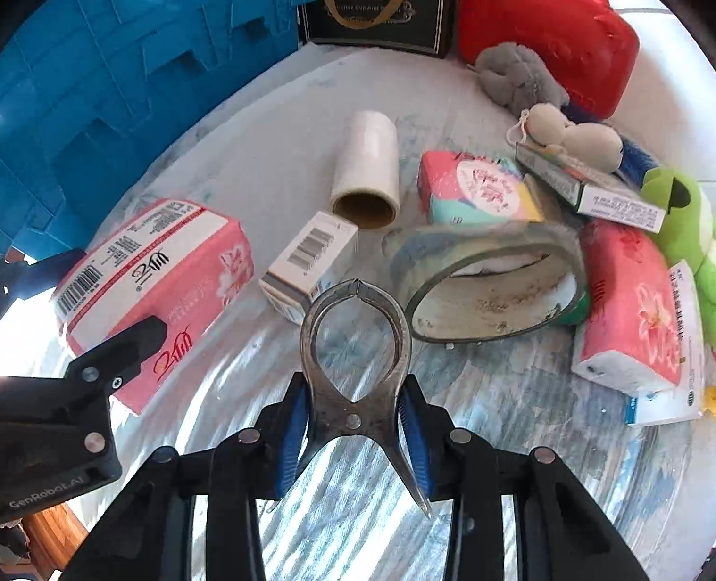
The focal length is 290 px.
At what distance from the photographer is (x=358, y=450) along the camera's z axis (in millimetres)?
135

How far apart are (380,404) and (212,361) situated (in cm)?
11.5

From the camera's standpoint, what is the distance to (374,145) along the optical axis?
0.18 m

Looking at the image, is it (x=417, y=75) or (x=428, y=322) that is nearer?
(x=428, y=322)

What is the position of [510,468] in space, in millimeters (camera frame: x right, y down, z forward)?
(41, 47, 59)

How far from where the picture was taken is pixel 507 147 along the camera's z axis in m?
0.25

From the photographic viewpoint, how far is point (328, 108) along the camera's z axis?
0.27 metres

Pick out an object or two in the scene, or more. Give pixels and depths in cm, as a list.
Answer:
- barcode [309, 260]: 14.9 cm
- brown cardboard core [369, 170]: 16.9 cm

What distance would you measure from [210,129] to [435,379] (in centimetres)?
34.2

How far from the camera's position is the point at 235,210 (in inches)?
8.20

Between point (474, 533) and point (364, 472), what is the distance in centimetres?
10.7

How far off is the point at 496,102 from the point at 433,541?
454 mm

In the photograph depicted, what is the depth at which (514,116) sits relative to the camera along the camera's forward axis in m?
0.28

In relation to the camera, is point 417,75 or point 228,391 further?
point 417,75

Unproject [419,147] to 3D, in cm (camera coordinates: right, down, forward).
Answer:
(5.6, -13.2, 24.0)

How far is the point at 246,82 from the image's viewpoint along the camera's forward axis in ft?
1.02

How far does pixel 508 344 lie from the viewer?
158 mm

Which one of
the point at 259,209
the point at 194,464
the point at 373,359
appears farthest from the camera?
the point at 259,209
